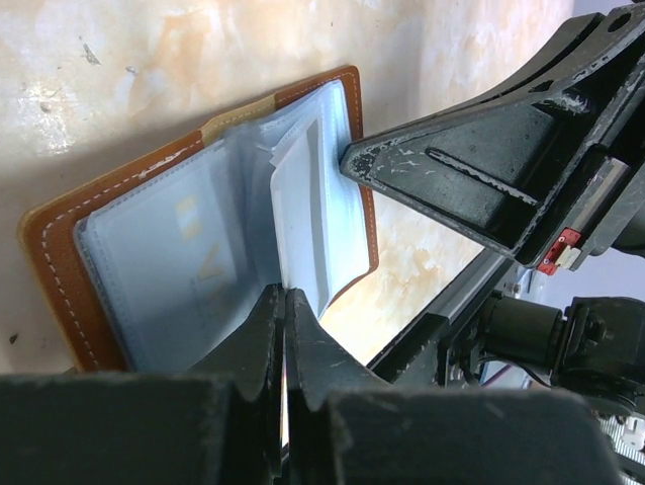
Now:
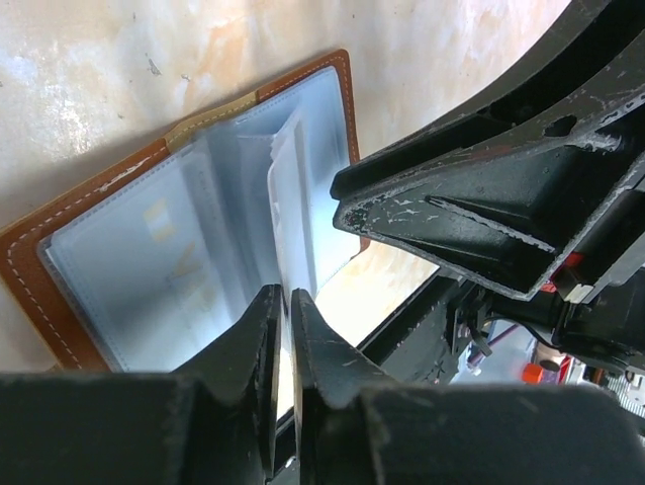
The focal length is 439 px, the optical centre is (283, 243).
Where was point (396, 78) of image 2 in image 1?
[380, 96]
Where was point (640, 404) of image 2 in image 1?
[636, 449]
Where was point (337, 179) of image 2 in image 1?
moved
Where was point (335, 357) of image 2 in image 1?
on the gripper
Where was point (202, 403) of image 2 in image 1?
on the gripper
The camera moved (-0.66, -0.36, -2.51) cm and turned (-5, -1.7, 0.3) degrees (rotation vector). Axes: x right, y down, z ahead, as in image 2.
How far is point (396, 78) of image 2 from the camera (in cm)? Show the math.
Same point in image 1: (380, 96)
Lens distortion: small
Corrected for the turn = (380, 96) rotated by (5, 1.7, -0.3) degrees = (396, 50)
Shift in y = 50 - 78 = -28 px
Pixels from centre = 50 - 243 = -193 px
Depth = (focal length * move down - pixels from centre * move ahead) / shift = (439 * (-0.36) - (-193) * (-2.51)) / (-28) = (-158.04 - 484.43) / (-28) = -642.47 / (-28) = 22.9 cm
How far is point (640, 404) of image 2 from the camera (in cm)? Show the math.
Same point in image 1: (636, 449)
Lens distortion: small
Corrected for the turn = (636, 449) rotated by (5, 1.7, -0.3) degrees = (646, 406)
Shift in x = 646 - 640 = 6 px, too small to triangulate
Depth by eye ≈ 111.9 cm
